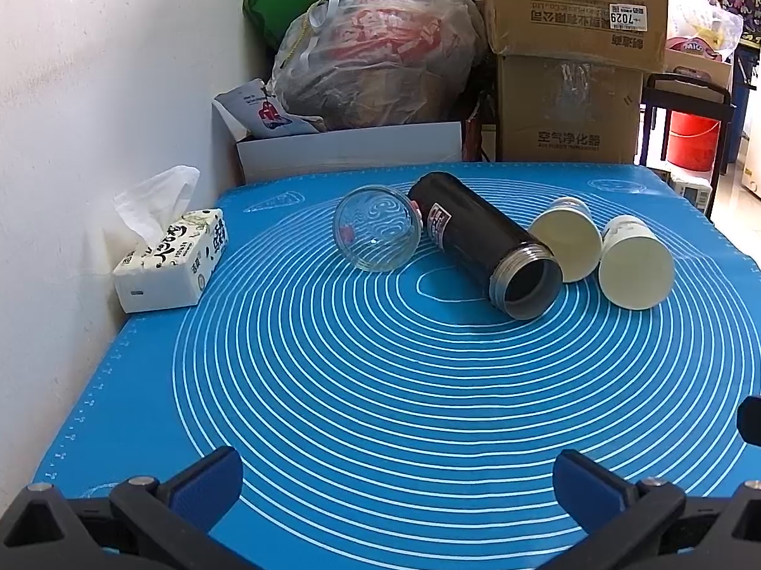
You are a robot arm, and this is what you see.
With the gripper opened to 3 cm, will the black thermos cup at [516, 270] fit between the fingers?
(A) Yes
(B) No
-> B
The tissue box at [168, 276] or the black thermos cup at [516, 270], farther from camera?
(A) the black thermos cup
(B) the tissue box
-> B
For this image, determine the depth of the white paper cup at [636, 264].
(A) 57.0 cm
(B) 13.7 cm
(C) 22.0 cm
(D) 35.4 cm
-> D
